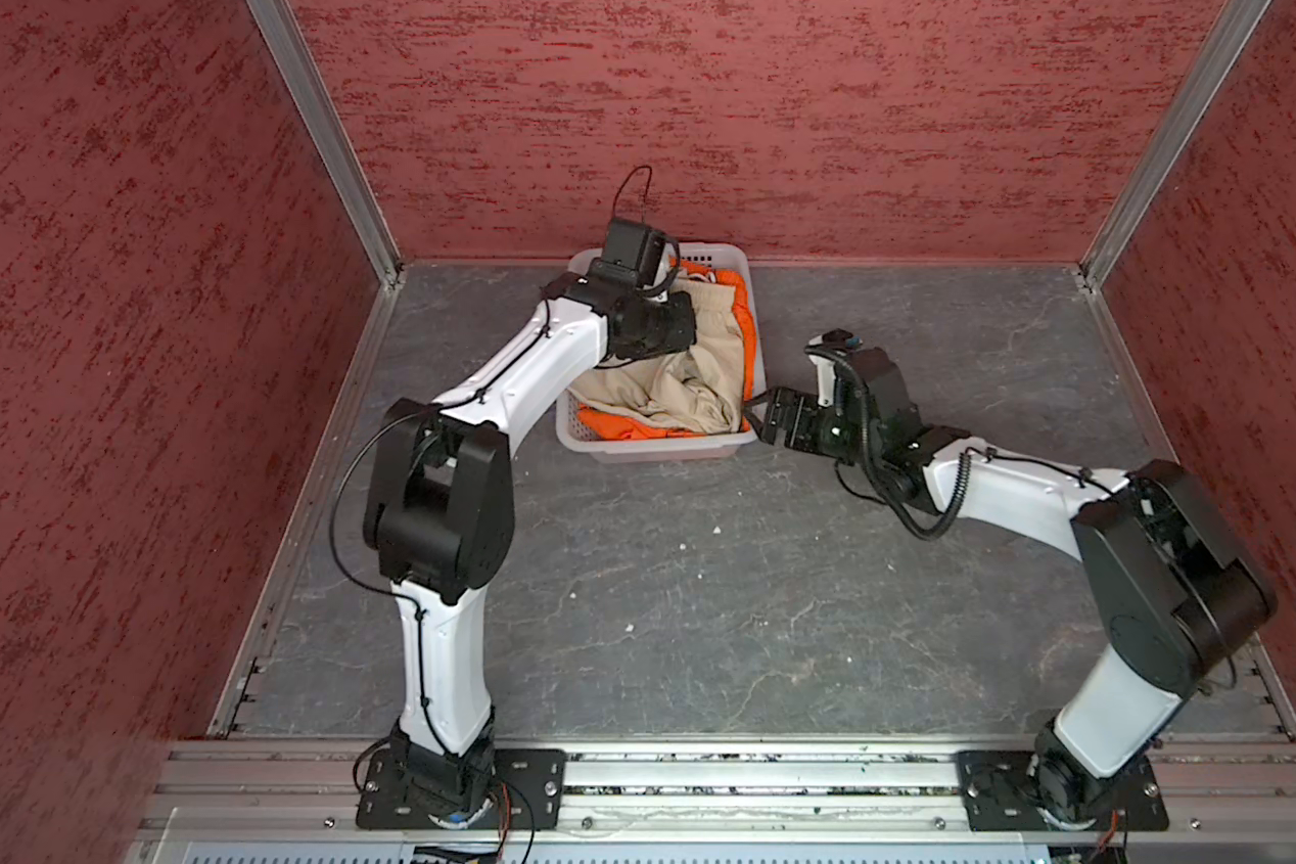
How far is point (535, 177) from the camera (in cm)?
113.8
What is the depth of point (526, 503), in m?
0.959
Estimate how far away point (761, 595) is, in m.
0.890
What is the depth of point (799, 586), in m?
0.895
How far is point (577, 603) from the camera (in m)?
0.880
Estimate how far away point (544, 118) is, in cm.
105.7
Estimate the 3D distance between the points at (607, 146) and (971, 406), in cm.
65.1
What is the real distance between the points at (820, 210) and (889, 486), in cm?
59.2
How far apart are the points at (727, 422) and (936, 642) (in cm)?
35.4
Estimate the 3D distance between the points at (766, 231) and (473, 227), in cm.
48.3
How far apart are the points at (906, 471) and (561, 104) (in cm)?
69.0
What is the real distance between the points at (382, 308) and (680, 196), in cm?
53.6
